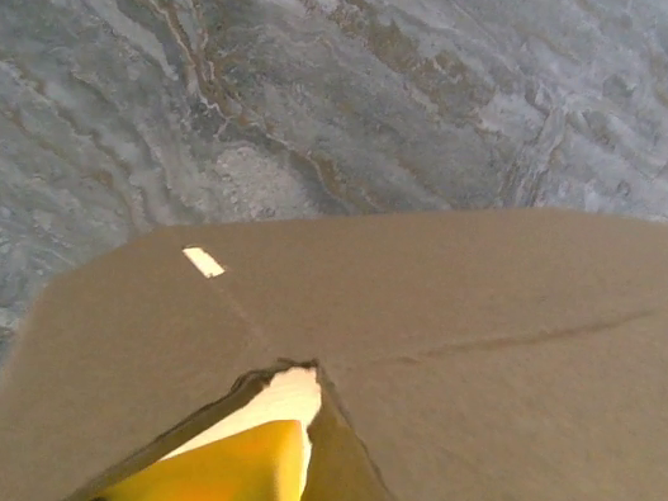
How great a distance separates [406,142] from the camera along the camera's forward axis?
31.7 cm

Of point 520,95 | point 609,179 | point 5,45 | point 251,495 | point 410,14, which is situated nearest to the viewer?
point 251,495

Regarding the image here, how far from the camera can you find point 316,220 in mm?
294

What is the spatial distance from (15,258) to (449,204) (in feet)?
0.805

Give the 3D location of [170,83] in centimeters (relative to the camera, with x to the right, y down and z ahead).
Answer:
(-8.7, -8.9, 27.0)

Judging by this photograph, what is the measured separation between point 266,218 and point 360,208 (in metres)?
0.058

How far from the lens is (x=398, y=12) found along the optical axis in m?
0.317

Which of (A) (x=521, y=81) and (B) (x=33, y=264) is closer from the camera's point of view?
(B) (x=33, y=264)

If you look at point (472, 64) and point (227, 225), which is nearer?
point (227, 225)

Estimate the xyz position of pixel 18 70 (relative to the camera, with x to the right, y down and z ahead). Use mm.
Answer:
(-152, -87, 248)

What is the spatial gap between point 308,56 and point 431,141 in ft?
0.307

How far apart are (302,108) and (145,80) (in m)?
0.085

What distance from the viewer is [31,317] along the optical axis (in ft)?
0.787

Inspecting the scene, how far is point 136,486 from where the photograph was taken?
0.068 metres

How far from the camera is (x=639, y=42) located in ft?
1.275

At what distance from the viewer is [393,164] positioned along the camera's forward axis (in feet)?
1.028

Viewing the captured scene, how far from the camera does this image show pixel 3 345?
0.243 meters

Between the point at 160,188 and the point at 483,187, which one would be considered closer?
the point at 160,188

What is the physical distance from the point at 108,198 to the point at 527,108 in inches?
11.00

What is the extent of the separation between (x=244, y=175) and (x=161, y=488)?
0.747 feet

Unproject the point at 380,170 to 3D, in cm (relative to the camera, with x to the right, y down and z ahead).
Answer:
(3.0, -5.0, 31.0)

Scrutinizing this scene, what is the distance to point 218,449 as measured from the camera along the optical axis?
7.7 cm

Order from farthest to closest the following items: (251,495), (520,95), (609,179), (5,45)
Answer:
(609,179), (520,95), (5,45), (251,495)
